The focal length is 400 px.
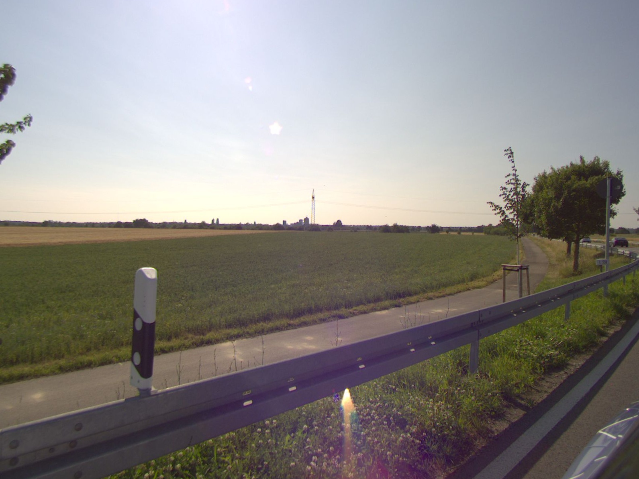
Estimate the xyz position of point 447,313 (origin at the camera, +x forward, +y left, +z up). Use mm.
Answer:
(17119, -5307, -2983)

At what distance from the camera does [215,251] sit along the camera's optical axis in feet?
172

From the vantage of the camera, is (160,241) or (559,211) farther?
(160,241)

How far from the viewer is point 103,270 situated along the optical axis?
87.2ft

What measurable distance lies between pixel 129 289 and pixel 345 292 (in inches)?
412

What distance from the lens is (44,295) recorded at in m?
16.8

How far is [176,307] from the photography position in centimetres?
1537

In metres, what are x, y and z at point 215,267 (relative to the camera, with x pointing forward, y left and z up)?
(31.31, 8.33, -2.15)

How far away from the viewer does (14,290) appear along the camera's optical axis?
17.5 meters

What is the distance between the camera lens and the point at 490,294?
2324cm

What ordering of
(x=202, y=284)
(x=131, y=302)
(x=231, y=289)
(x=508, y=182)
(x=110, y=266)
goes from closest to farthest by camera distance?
1. (x=508, y=182)
2. (x=131, y=302)
3. (x=231, y=289)
4. (x=202, y=284)
5. (x=110, y=266)

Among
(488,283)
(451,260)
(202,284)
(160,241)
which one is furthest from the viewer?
(160,241)

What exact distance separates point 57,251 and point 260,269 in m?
31.2

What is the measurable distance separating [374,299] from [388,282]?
5.39 metres

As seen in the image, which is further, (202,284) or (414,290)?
(414,290)

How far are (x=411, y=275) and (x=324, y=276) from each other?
6993mm

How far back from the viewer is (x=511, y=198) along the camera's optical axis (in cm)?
1364

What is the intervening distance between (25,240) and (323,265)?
210ft

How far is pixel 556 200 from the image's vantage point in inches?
1089

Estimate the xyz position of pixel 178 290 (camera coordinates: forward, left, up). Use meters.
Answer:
(18.63, 6.72, -2.37)

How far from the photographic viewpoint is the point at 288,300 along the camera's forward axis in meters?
17.4

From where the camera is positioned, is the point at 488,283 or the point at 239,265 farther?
the point at 239,265

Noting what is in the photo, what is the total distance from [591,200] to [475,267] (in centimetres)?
970
